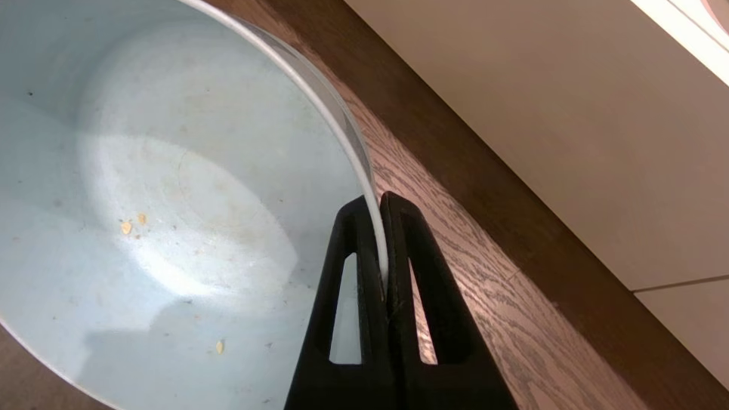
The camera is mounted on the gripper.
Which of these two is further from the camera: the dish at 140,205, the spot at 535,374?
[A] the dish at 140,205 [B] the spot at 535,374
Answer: B
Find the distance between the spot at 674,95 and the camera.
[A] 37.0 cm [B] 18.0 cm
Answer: A
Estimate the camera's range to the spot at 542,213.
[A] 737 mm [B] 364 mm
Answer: A
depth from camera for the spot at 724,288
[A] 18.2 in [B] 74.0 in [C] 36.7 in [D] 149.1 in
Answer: A
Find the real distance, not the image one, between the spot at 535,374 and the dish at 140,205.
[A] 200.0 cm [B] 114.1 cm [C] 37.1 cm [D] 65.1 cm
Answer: D
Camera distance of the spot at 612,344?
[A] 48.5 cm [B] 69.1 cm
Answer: B
